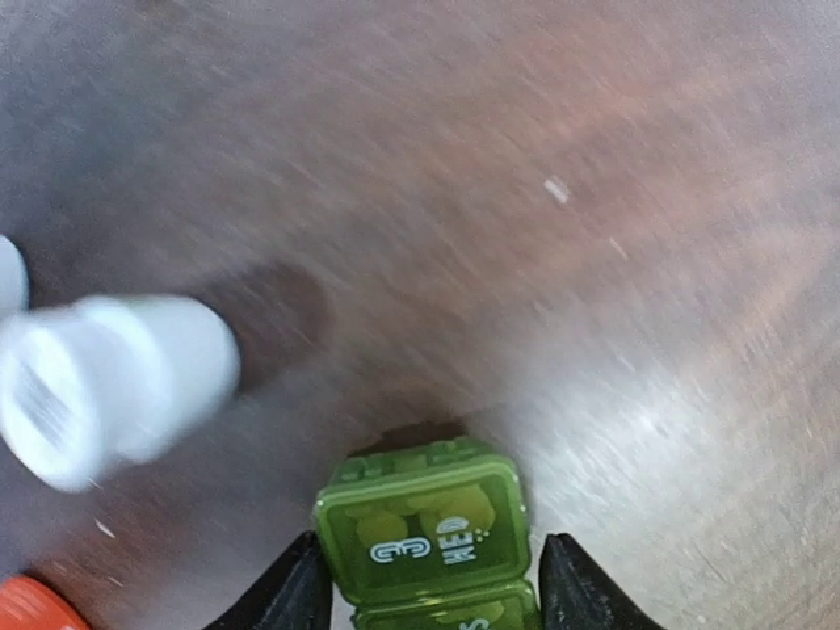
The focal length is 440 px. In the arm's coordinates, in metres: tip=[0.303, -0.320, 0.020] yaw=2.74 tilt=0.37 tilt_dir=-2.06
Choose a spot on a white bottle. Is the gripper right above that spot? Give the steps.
White bottle: at (109, 377)
Where the gripper would land: (436, 556)
Offset right in the picture ≈ -0.049 m
Offset up in the picture ≈ 0.047 m
Picture right, in the arm's axes = (cos(yaw), sin(yaw)) = (cos(2.74), sin(2.74)) = (-0.920, 0.391)
Picture up, in the arm's axes = (-sin(yaw), cos(yaw)) = (-0.391, -0.920)
Move = offset right * picture right + offset up * picture up = -0.049 * (-0.920, 0.391) + 0.047 * (-0.391, -0.920) = (0.027, -0.062) m
Target = tip + move = (0.303, -0.320) + (0.027, -0.062) = (0.330, -0.382) m
Length of the move = sqrt(0.027^2 + (-0.062)^2) = 0.068 m
Lined up (within 0.02 m)? 0.068 >= 0.02, so no
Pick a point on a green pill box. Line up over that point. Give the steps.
Green pill box: at (427, 521)
Where the gripper would land: (436, 556)
Offset right in the picture ≈ -0.002 m
Offset up in the picture ≈ 0.018 m
Picture right, in the arm's axes = (cos(yaw), sin(yaw)) = (cos(2.74), sin(2.74)) = (-0.920, 0.391)
Picture up, in the arm's axes = (-sin(yaw), cos(yaw)) = (-0.391, -0.920)
Move = offset right * picture right + offset up * picture up = -0.002 * (-0.920, 0.391) + 0.018 * (-0.391, -0.920) = (-0.005, -0.017) m
Target = tip + move = (0.303, -0.320) + (-0.005, -0.017) = (0.298, -0.337) m
Length of the move = sqrt((-0.005)^2 + (-0.017)^2) = 0.018 m
Lined up to begin with (within 0.02 m)? 0.018 < 0.02, so yes
